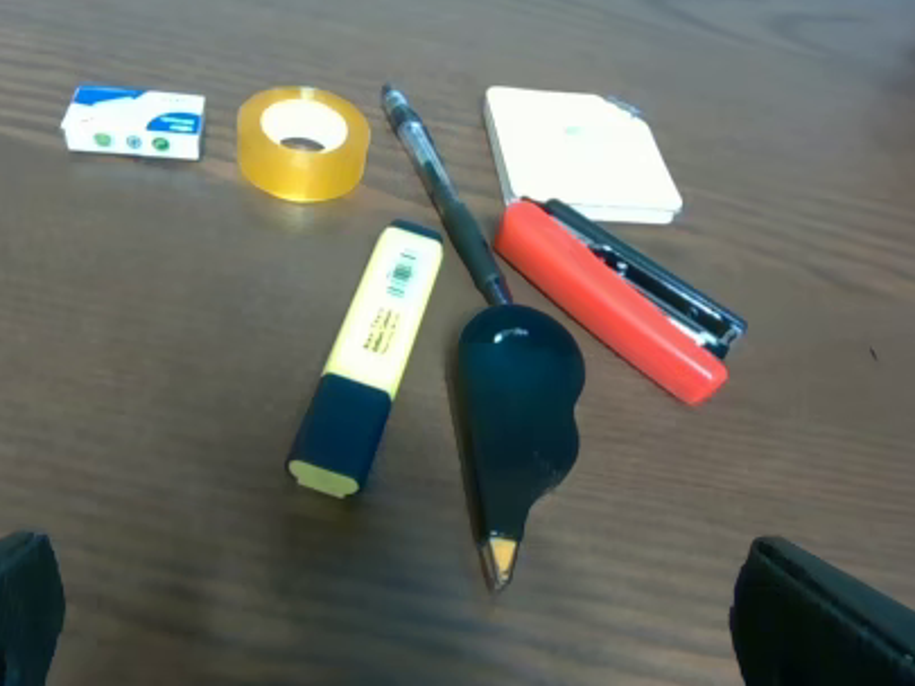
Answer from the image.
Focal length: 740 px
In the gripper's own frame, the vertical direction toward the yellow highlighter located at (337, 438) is down.
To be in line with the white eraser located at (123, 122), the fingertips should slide 10.7 centimeters to the left.
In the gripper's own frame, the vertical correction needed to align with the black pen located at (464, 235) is 2.9 centimeters down.
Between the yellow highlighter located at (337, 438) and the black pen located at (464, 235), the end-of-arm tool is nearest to the yellow highlighter.
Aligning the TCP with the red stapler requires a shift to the right.
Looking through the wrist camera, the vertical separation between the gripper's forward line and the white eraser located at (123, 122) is 1.3 centimeters up.
